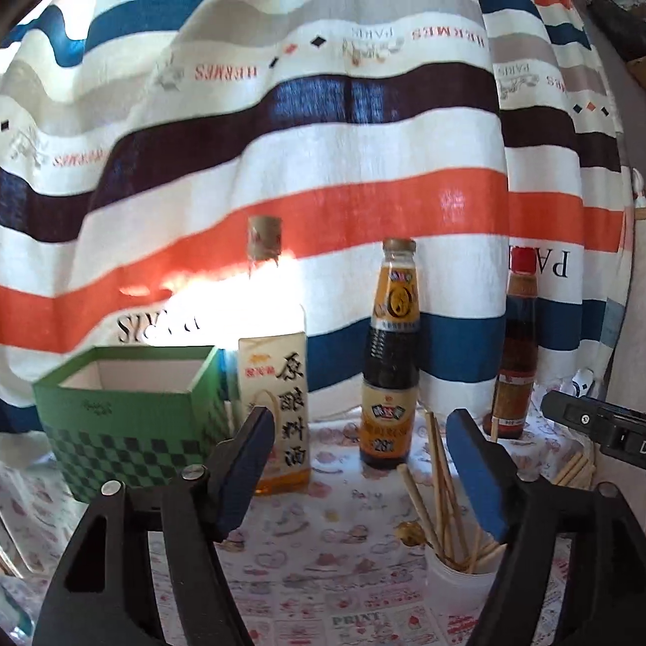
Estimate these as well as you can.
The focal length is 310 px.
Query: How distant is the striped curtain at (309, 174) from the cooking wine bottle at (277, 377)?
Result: 18.5 cm
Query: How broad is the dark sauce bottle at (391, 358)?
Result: 5.1 cm
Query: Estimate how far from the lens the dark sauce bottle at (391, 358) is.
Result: 29.0 cm
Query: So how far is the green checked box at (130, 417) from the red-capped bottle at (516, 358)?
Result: 41.0 cm
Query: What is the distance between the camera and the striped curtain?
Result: 25.3 cm
